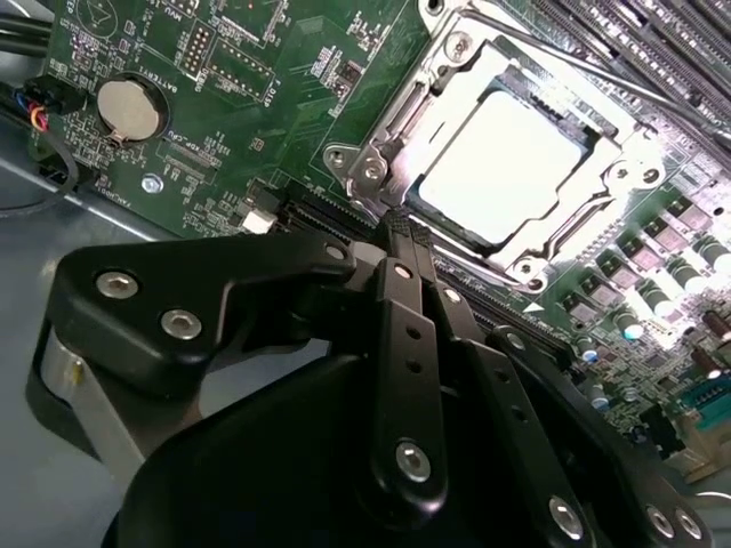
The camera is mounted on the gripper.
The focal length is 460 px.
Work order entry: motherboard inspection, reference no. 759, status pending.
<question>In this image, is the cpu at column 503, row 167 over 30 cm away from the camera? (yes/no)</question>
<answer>No</answer>
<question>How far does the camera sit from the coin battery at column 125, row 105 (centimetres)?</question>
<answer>14.7</answer>
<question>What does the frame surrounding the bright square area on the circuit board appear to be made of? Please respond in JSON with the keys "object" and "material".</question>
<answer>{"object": "frame around the bright square area", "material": "metal"}</answer>
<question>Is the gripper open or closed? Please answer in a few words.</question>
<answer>It appears nearly closed.</answer>
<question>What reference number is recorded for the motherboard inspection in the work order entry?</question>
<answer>The recorded reference number is 759.</answer>
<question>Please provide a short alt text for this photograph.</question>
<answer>A black robotic gripper reaches over a green computer motherboard.</answer>
